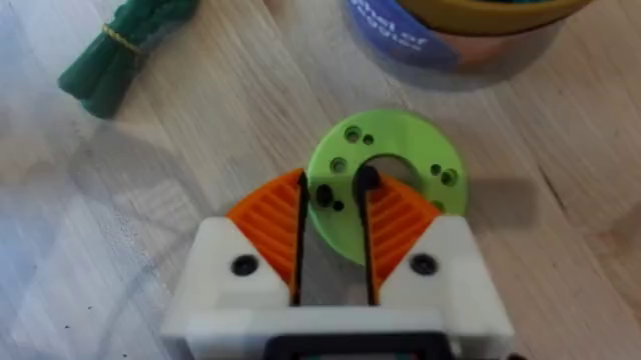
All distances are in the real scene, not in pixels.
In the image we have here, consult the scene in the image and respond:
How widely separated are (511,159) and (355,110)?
0.323 feet

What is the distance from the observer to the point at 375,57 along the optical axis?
226 mm

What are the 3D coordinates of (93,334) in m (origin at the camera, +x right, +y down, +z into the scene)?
(-0.138, 0.095, 0.218)

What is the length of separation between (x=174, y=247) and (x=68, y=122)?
0.103 meters

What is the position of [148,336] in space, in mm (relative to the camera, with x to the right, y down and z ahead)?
(-104, 96, 216)

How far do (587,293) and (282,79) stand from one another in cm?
22.1

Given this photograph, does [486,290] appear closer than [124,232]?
Yes

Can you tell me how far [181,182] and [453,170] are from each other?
15.8 cm

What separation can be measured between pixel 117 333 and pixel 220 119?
0.466ft

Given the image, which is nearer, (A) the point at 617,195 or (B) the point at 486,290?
(B) the point at 486,290

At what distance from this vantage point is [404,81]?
22.4 centimetres

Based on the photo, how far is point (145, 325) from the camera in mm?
217

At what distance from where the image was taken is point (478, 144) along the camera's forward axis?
0.221 metres

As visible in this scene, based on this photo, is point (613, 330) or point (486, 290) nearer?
point (486, 290)

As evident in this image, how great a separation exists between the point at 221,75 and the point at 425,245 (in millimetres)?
158

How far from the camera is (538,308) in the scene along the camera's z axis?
0.700ft

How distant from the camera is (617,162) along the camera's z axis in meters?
0.219

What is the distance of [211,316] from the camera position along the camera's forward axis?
11.4 cm

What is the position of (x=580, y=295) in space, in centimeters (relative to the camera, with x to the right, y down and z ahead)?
(14.9, 7.1, 21.4)

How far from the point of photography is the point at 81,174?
0.737 feet

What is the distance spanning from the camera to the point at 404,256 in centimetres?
14.6
